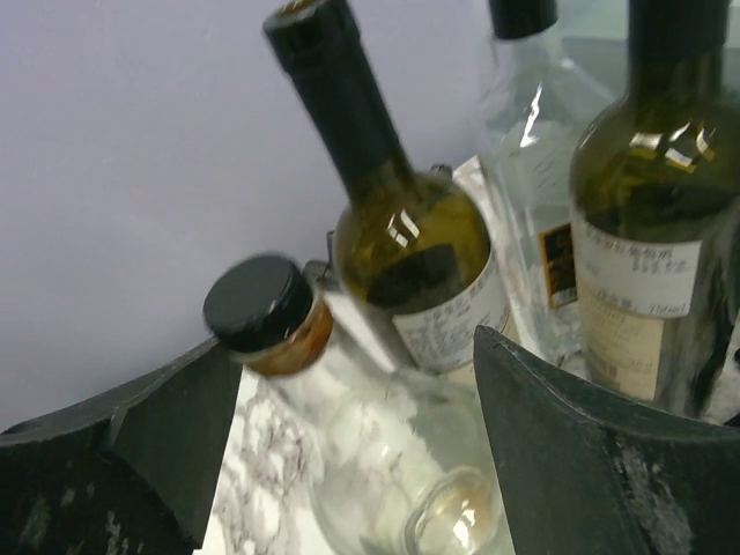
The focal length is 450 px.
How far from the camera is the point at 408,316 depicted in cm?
19.4

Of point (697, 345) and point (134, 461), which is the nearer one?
point (134, 461)

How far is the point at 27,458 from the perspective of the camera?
5.9 centimetres

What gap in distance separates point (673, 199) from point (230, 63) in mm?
386

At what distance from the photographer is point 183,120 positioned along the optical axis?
0.414 metres

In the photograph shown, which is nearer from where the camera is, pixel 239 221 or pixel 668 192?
pixel 668 192

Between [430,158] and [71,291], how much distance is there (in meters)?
0.424

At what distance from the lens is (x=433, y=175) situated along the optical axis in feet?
0.633

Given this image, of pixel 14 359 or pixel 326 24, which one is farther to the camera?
pixel 14 359

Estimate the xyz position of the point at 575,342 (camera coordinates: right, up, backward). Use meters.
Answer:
(0.153, -0.047, -0.342)

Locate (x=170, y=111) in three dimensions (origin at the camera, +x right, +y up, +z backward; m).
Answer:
(-0.183, 0.153, -0.406)

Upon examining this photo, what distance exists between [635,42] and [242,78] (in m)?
0.363

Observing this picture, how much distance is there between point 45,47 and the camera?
34.4 centimetres

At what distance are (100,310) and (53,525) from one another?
45.4cm

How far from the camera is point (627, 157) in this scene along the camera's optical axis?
168mm

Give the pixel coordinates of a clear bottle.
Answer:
(526, 128)

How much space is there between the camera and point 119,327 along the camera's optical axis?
0.473 meters

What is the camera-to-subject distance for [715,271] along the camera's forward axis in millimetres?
177
